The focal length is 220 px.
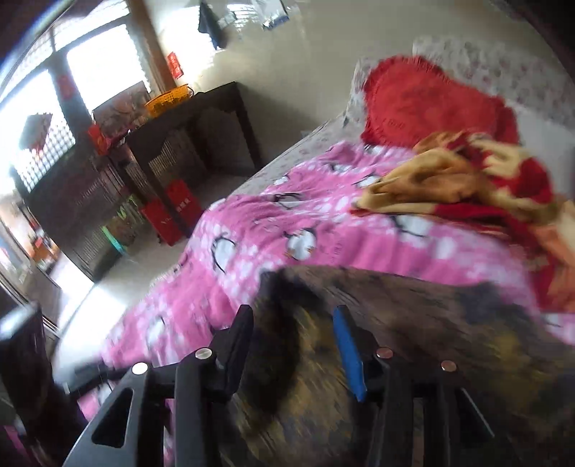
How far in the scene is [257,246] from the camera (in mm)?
231

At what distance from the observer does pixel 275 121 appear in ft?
4.333

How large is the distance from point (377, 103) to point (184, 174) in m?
2.116

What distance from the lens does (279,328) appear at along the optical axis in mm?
152

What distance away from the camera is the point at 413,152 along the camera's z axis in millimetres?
371

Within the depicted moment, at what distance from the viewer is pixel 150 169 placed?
3.426ft

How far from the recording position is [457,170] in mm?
160

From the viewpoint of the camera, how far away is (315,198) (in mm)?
311

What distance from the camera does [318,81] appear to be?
3.007ft

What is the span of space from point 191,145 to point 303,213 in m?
2.298

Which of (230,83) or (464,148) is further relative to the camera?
(230,83)

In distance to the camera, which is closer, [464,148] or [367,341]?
[367,341]

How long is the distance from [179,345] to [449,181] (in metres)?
0.315

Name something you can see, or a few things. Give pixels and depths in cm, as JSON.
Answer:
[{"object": "orange basket", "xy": [169, 99], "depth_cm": 98.4}]

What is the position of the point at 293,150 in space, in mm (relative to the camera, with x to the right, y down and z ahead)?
(10, -296, 588)

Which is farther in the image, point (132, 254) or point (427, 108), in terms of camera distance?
point (132, 254)

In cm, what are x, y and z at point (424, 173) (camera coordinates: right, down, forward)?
(13.7, -8.2, 18.5)

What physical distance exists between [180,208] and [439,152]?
5.371 ft
